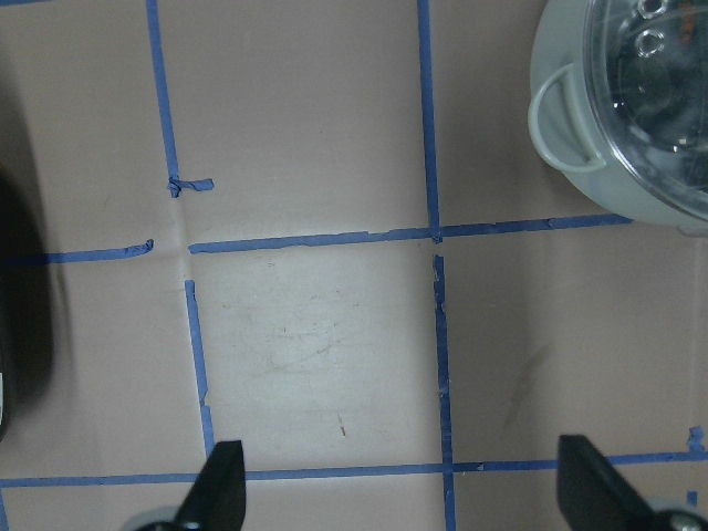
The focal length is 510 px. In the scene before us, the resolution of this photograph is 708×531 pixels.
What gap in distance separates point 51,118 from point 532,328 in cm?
49.0

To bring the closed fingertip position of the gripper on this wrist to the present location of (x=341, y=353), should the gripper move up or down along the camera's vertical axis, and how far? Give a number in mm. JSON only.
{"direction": "down", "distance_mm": 28}

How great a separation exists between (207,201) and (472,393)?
313 mm

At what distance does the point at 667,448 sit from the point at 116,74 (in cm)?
62.8

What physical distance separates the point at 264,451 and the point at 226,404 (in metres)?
0.063

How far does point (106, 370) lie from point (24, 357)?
3.36 inches

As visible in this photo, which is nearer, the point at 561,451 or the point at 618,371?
the point at 561,451

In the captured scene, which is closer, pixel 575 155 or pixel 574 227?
pixel 575 155

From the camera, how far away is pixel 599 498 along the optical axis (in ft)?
0.394

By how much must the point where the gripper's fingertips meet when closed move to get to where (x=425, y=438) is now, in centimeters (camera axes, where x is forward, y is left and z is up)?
(34.7, -5.4, -11.4)

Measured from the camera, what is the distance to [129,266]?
1.620 feet

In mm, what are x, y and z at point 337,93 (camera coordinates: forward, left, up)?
(456, 19, 152)

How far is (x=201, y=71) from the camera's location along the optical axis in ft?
1.505

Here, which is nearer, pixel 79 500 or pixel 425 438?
pixel 425 438

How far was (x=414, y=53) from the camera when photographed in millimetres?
446

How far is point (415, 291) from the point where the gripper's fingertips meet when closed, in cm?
32.7

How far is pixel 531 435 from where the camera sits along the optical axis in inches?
19.73

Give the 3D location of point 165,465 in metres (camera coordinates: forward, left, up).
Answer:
(0.528, 0.200, -0.207)

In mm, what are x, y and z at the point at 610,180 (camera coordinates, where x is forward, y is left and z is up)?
(345, -169, 56)

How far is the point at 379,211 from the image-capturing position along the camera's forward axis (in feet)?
1.548

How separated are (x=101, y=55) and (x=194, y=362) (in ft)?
0.976

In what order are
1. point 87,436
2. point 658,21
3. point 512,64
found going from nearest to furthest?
point 658,21 < point 512,64 < point 87,436

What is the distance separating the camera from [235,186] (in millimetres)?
475

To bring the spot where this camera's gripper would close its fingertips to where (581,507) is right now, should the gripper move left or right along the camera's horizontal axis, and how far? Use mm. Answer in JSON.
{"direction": "right", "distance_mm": 45}

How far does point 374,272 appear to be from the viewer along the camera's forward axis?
1.581ft

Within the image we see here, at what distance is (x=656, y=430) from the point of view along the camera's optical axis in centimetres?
49.3

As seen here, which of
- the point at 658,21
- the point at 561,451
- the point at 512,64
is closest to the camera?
the point at 561,451
